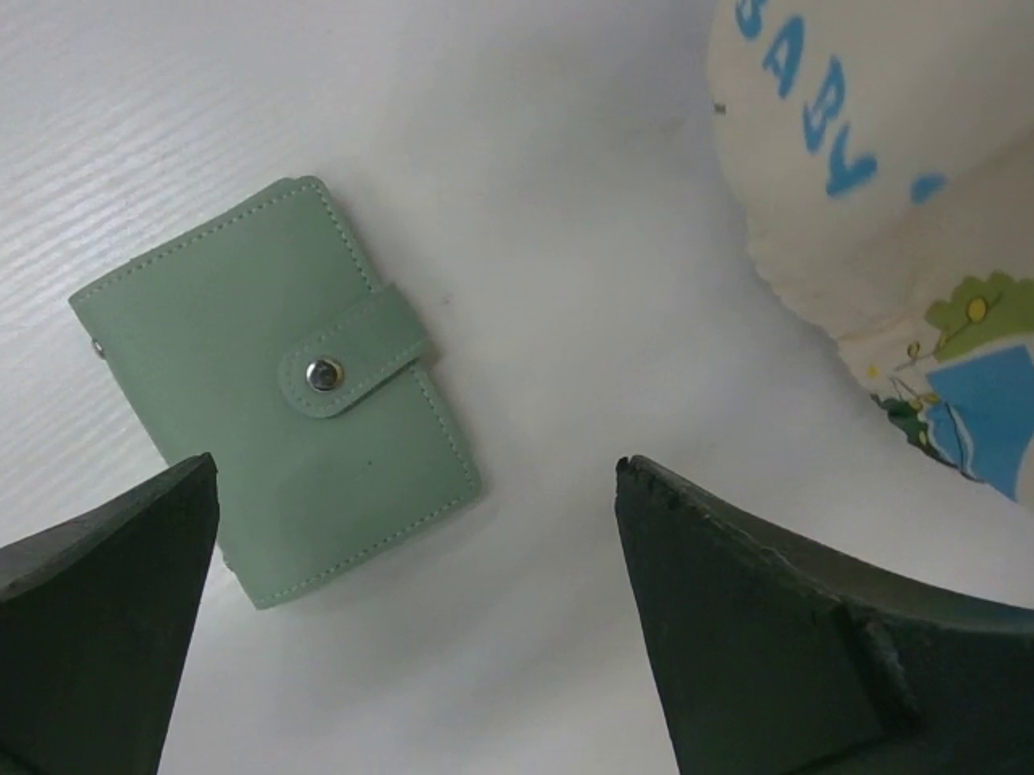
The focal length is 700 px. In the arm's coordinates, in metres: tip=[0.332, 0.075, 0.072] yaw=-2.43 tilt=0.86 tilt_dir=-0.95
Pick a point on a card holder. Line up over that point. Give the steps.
Card holder: pixel (265, 346)
Spot straight below the gripper: (396, 443)
Gap right in the picture: about -0.037 m
Gap up in the picture: about 0.028 m
Picture right, in the arm's axes = (cos(yaw), sin(yaw)) = (cos(-2.43), sin(-2.43)) = (-0.757, -0.653)
Picture up, in the arm's axes = (-sin(yaw), cos(yaw)) = (0.653, -0.757)
Move = gap right * picture right + gap up * picture up = -0.037 * (-0.757, -0.653) + 0.028 * (0.653, -0.757) = (0.046, 0.003) m
Goal = tip + move = (0.332, 0.075) + (0.046, 0.003) = (0.378, 0.078) m
Length of the move = sqrt(0.046^2 + 0.003^2) = 0.046 m
Lined up before moving (within 0.02 m)? 0.046 >= 0.02, so no
